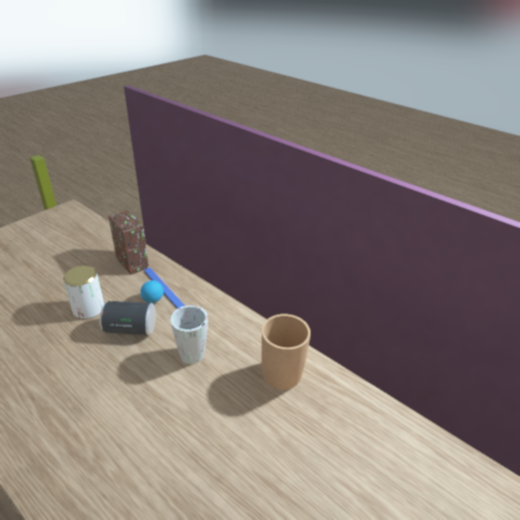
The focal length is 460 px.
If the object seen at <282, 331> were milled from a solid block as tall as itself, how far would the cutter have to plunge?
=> 13 centimeters
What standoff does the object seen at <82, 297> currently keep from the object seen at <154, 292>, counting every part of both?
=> 9 centimeters
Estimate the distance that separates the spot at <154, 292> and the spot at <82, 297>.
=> 17 centimeters
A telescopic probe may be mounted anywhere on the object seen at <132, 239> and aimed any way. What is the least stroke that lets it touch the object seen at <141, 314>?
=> 16 centimeters
